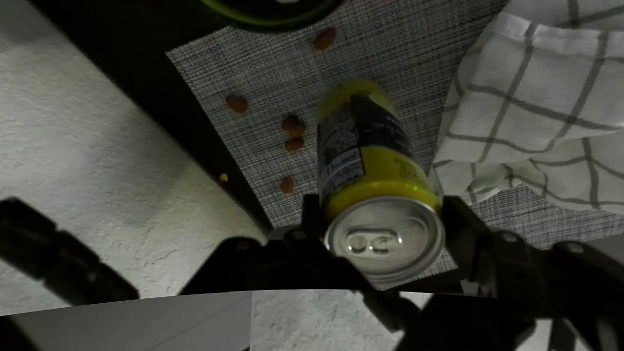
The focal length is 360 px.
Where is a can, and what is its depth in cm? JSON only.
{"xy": [380, 200], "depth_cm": 14.2}
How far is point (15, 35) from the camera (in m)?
0.230
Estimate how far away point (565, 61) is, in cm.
20.1
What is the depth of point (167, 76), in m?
0.282
